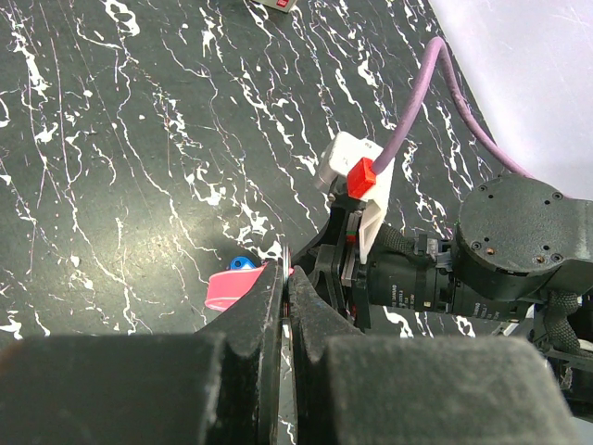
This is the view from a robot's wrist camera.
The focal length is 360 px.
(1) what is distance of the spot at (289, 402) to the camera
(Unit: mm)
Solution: 351 mm
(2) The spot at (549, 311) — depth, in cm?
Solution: 22.0 cm
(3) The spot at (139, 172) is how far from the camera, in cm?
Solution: 33.5 cm
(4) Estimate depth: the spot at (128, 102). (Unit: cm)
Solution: 34.5 cm
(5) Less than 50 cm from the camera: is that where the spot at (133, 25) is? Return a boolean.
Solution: True
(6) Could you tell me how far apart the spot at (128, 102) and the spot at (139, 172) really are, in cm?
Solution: 7.1 cm
